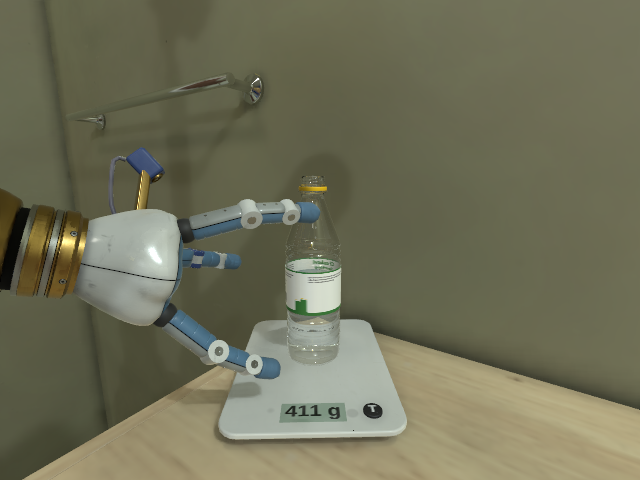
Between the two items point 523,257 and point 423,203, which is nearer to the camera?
point 523,257

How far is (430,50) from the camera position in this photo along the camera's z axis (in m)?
0.385

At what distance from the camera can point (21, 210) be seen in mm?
197

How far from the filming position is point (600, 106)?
0.309 m

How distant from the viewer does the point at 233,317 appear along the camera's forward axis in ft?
2.237

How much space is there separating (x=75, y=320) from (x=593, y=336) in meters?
1.359

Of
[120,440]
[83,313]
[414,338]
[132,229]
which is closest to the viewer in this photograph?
[132,229]

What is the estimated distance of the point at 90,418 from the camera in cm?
117.0

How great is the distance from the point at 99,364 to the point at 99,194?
642 millimetres

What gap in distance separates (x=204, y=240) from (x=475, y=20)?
0.591 meters

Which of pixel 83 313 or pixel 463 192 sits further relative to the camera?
pixel 83 313

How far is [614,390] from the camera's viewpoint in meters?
0.338

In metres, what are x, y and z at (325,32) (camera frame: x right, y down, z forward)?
(0.008, -0.293, 0.457)

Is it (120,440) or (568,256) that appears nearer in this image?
(120,440)

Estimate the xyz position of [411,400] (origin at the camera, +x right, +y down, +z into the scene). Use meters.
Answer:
(0.096, 0.169, 0.340)

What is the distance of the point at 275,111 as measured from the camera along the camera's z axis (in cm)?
53.0

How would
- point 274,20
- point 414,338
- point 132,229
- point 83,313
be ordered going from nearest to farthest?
point 132,229 → point 414,338 → point 274,20 → point 83,313

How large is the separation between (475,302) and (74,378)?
1320 millimetres

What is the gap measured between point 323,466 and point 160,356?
0.784 meters

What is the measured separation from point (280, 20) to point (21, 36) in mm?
913

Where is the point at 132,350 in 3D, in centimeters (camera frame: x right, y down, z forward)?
(-57.4, 33.8, 99.1)

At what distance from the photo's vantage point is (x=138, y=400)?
1026 mm

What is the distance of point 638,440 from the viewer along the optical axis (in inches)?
11.36
